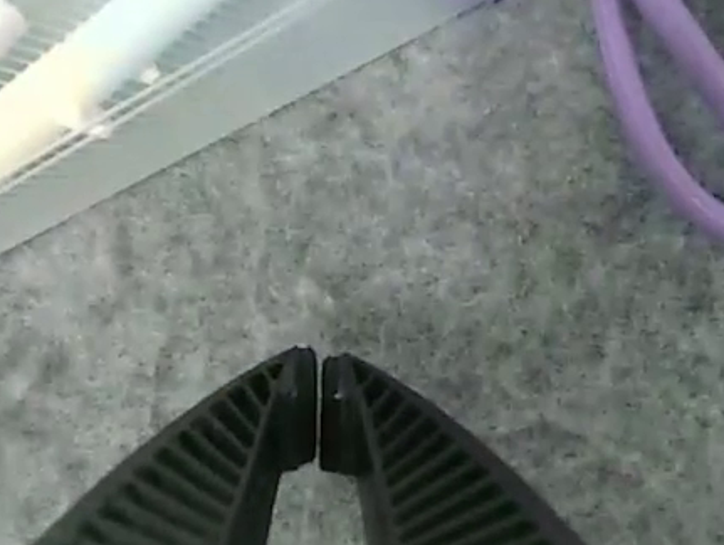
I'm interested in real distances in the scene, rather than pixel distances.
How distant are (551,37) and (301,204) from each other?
0.06 metres

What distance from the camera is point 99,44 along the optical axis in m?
0.14

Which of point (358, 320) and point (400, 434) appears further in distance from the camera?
point (358, 320)

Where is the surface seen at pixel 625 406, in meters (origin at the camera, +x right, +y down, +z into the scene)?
(0.048, 0.024, 0.138)

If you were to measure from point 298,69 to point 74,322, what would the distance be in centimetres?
6.4

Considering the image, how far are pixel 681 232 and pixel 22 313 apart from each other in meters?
0.12

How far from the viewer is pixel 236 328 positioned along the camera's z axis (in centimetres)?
14.3

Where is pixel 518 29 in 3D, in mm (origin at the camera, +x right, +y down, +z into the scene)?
(31, -49, 150)

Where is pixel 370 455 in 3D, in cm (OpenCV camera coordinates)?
(0.1, 2.5, 10.5)

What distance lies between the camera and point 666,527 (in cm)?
13.5

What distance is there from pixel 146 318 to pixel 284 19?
65 millimetres

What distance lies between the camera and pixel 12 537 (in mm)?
139

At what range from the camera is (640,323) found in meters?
0.14

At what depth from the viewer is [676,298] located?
0.14 m

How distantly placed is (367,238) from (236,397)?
0.04 m

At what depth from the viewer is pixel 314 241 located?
14.5 cm

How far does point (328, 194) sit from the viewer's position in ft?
0.48

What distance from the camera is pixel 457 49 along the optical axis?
0.15 meters

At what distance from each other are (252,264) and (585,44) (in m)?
0.08

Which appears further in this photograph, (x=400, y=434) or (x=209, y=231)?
(x=209, y=231)
